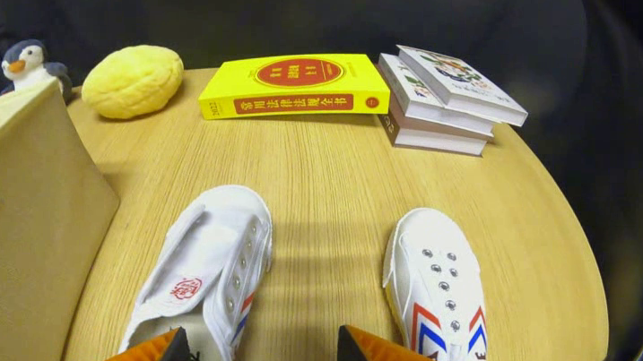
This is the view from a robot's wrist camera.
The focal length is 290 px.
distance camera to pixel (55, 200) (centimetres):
16
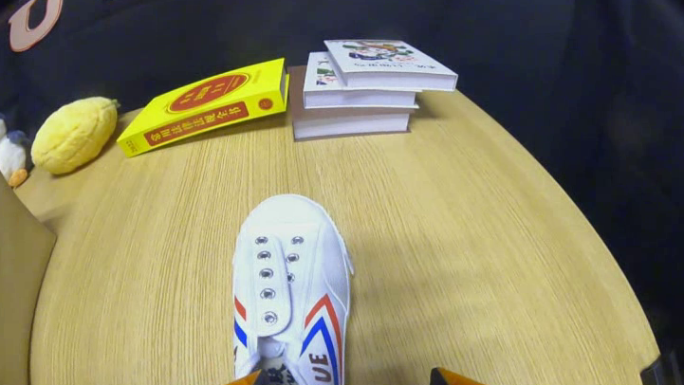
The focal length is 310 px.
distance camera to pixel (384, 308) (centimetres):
21
